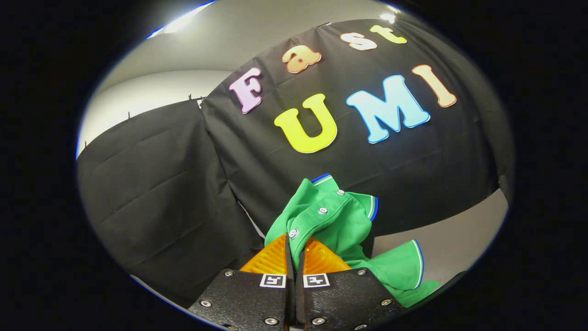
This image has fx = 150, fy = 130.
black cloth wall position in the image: 175,184
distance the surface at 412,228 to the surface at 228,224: 114.3 cm.
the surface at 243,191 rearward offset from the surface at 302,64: 25.1 cm.
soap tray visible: No.
